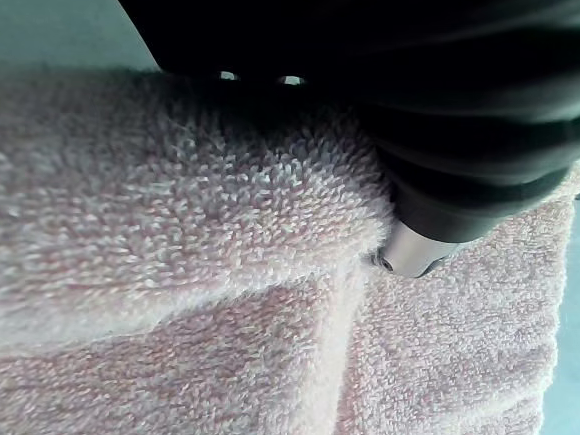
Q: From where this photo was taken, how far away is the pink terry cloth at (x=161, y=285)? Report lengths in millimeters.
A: 73 millimeters
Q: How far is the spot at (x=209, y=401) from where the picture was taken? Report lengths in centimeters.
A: 7 centimeters
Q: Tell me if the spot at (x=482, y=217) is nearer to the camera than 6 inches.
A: yes
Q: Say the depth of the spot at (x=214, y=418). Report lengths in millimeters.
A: 74 millimeters
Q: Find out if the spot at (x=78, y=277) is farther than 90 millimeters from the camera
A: no
